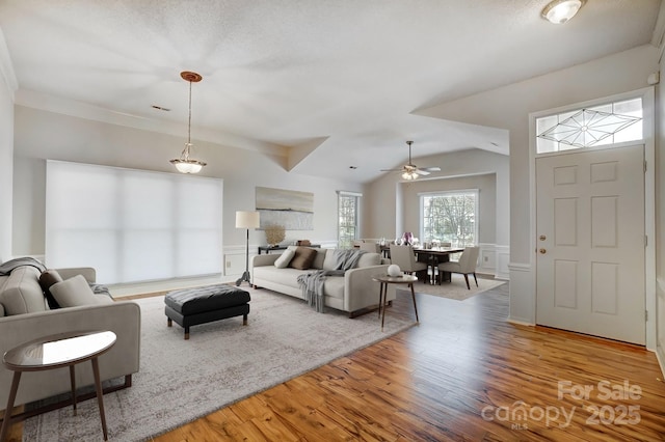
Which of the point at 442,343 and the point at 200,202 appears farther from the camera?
the point at 200,202

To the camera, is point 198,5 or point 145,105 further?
point 145,105

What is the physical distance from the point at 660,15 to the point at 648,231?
1964 mm

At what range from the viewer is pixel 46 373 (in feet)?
6.66

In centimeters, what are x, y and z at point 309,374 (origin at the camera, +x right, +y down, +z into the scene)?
(-20, 132, 263)

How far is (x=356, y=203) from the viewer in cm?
964

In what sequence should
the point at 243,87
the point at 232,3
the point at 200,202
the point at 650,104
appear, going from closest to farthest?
the point at 232,3, the point at 650,104, the point at 243,87, the point at 200,202

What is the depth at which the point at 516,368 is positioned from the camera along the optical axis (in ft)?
8.89

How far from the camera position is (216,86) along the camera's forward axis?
4148 mm

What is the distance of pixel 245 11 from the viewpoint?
2.64m

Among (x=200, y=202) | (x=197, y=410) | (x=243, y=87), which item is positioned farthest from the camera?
(x=200, y=202)

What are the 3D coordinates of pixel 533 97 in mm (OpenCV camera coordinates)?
(2520, -1556, 3846)

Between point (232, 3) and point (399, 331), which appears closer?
point (232, 3)

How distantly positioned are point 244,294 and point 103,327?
1.68m

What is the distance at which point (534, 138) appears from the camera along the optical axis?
12.6 ft

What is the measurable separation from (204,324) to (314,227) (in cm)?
474

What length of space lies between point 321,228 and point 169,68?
5446 mm

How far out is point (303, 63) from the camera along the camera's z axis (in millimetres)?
3539

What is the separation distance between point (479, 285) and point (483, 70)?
425cm

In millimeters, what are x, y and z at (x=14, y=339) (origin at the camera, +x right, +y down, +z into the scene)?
(-1975, 738, 1903)

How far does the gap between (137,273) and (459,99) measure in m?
5.92

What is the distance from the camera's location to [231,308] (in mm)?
3672

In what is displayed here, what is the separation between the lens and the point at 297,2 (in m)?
2.52
